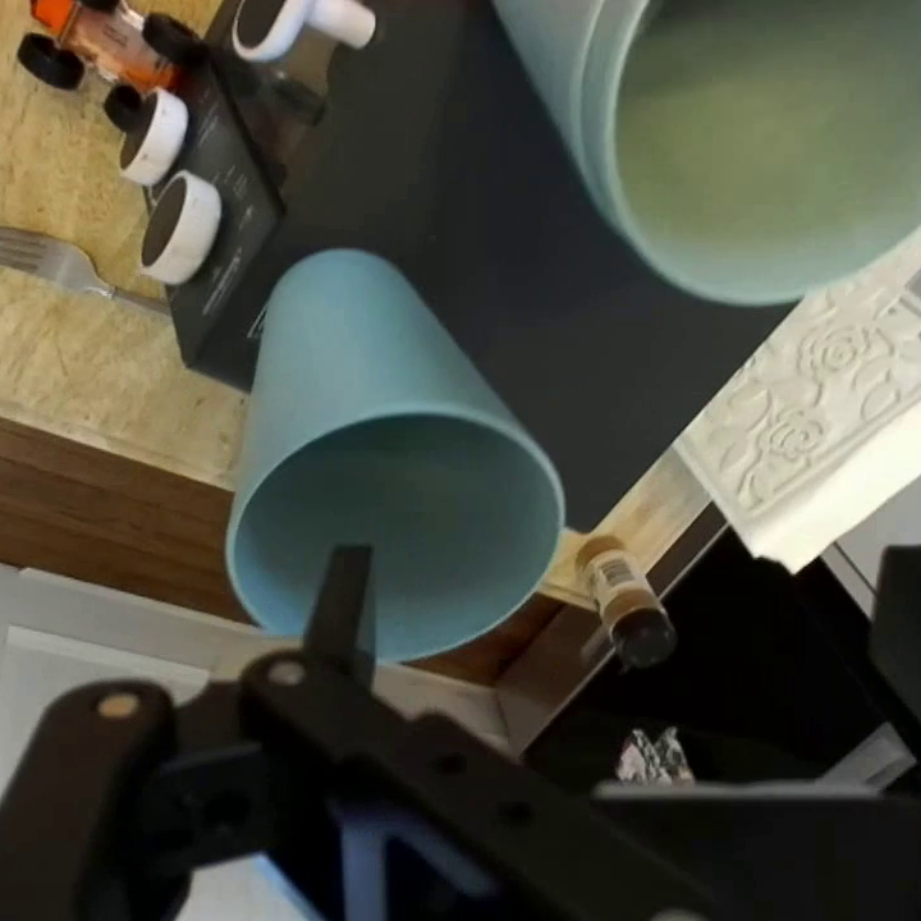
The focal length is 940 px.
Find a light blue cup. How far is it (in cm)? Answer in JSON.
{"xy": [392, 458], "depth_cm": 31.8}
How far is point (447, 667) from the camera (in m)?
2.404
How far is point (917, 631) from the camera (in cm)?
14.6
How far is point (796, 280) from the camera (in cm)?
22.3
